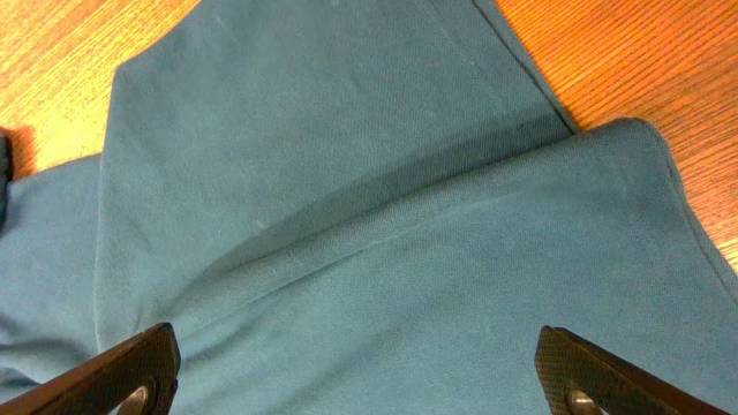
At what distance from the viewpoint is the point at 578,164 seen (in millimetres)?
204

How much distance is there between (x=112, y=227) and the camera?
0.948 ft

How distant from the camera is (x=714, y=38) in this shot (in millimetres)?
186

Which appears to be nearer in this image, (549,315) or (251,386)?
(549,315)

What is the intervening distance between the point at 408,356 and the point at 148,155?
235 millimetres

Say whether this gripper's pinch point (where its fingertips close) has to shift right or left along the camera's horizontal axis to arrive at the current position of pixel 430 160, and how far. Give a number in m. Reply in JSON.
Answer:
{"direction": "right", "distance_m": 0.039}

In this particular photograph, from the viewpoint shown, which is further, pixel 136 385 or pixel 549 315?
pixel 549 315

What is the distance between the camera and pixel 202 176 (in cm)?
26.6

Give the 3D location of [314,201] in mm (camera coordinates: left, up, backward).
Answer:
(33, 3, -244)

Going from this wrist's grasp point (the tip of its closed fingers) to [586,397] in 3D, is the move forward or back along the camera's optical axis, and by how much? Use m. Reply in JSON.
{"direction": "back", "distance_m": 0.017}

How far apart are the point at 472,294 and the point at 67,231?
31.8 cm

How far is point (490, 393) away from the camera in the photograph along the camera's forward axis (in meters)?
0.221

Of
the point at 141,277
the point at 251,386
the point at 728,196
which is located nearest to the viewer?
the point at 728,196

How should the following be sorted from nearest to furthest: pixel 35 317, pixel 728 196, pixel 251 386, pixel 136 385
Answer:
pixel 136 385
pixel 728 196
pixel 251 386
pixel 35 317

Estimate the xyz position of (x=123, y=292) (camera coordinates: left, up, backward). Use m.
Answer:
(0.188, -0.067, -0.289)

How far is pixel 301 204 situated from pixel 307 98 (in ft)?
0.227

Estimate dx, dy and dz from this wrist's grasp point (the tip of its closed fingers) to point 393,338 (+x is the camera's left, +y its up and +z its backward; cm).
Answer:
(-1.8, -4.8, -13.9)

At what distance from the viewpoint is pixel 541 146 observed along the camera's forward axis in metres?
0.209

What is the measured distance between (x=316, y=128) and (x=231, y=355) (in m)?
0.170

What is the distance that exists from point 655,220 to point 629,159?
0.035 meters

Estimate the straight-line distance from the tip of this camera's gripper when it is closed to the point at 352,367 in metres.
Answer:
0.163

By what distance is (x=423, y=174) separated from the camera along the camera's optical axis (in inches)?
8.88

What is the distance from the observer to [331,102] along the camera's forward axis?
238 mm

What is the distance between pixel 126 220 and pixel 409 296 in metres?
0.223

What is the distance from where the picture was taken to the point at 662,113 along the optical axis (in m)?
0.193

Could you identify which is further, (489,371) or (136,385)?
(489,371)

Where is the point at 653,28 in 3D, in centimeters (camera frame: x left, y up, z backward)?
(-14.9, 9.3, -19.2)
